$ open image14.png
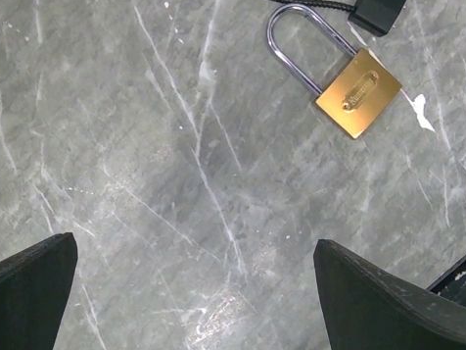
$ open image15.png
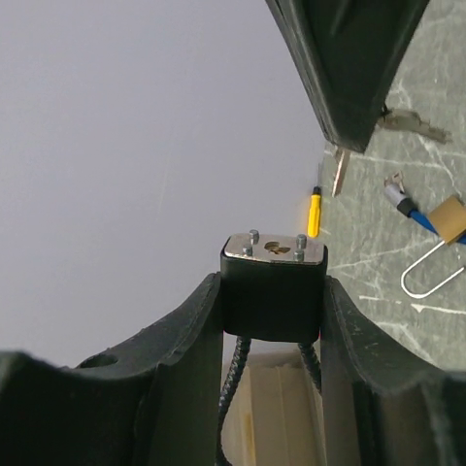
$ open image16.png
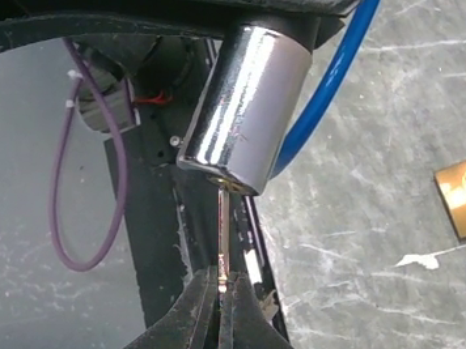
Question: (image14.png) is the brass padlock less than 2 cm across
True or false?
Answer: false

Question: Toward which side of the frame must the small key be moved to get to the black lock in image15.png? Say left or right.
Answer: left

